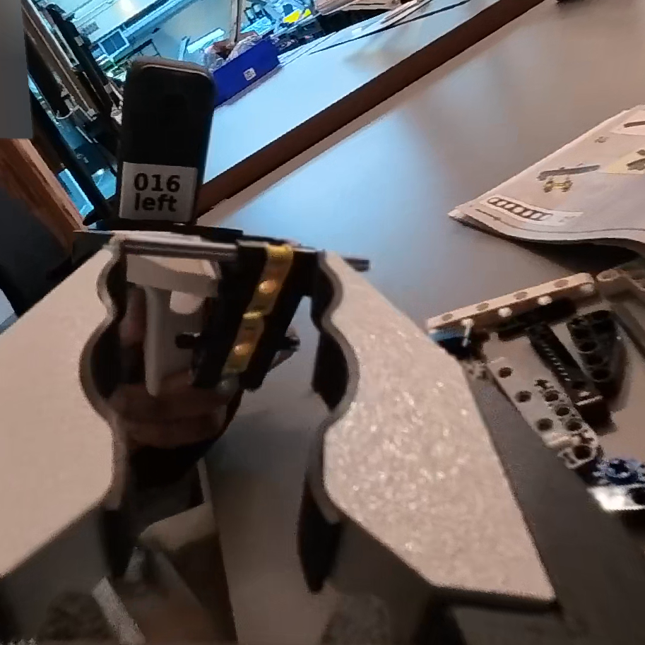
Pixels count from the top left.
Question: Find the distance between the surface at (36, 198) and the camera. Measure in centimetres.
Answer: That's 170 centimetres.

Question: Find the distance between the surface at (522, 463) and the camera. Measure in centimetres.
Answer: The camera is 8 centimetres from the surface at (522, 463).

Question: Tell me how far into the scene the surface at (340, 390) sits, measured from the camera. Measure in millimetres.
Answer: Maybe 104 millimetres.

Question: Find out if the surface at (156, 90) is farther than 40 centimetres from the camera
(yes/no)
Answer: No.

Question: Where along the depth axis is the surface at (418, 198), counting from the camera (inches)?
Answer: 17 inches from the camera.

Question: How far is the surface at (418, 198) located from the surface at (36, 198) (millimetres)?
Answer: Around 1645 millimetres, point to point.

